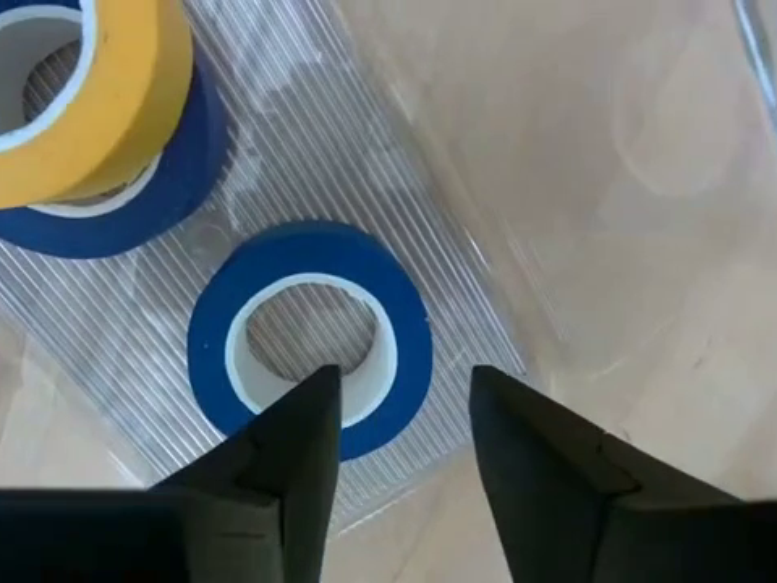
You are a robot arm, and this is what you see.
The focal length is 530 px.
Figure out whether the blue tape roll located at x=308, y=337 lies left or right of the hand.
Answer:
left
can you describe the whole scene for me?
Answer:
a dark two-fingered gripper is reaching over a clear, ribbed plastic sheet or tray on a pale, beige surface. there are rolls of tape on it, a blue one near the gripper and a yellow one stacked on another blue one in the corner. a shiny, silvery-blue thing just peeks in at the top right.
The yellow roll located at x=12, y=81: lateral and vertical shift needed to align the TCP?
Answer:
9 cm left and 6 cm up
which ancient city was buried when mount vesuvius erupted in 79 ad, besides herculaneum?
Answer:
pompeii was buried in that eruption.
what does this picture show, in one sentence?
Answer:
it shows a robot gripper above some blue and yellow tape rolls sitting on ribbed clear plastic.
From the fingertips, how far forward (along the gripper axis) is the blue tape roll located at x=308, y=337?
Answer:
5 cm
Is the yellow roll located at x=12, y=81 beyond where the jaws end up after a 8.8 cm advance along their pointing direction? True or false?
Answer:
false
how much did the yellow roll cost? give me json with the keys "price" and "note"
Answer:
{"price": null, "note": "can't tell the price from a photo"}
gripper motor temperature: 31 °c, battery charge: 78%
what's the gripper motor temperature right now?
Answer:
31 °c
